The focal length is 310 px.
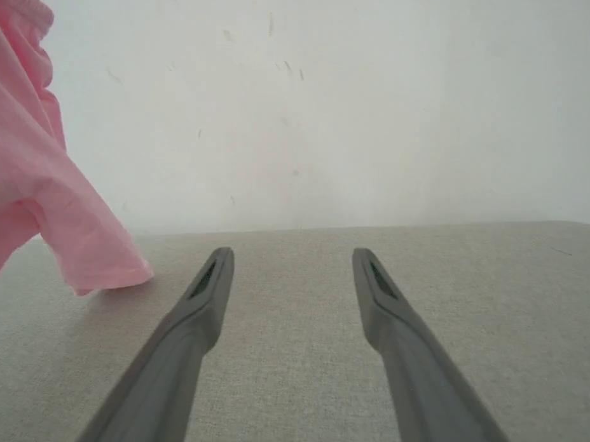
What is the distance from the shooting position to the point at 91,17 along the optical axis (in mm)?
453

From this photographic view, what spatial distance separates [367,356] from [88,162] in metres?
0.60

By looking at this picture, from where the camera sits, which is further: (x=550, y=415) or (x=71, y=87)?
(x=71, y=87)

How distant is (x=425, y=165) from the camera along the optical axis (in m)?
0.51

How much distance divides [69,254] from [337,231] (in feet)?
1.01

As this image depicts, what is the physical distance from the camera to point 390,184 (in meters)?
0.53

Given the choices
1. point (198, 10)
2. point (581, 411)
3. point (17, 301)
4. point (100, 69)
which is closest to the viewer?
point (581, 411)

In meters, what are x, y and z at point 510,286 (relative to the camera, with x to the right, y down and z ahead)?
(0.211, 0.065, 0.303)

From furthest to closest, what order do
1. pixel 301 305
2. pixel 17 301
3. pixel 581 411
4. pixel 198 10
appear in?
pixel 198 10
pixel 17 301
pixel 301 305
pixel 581 411

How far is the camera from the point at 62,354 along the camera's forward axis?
276 millimetres

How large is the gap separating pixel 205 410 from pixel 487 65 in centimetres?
52.2

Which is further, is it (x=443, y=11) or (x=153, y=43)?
(x=153, y=43)

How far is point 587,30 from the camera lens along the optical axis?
386 millimetres

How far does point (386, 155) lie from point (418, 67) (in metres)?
0.13

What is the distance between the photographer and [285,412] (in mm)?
216

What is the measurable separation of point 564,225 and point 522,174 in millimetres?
117

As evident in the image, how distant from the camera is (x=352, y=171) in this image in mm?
526

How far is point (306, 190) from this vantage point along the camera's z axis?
555 mm

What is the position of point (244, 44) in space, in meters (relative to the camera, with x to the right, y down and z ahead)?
(-0.073, -0.256, 0.447)

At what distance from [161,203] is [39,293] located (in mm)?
274

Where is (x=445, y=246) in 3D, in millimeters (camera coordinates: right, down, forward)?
(181, 31, 375)

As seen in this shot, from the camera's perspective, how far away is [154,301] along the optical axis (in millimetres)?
331

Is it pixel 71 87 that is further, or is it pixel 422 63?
pixel 71 87
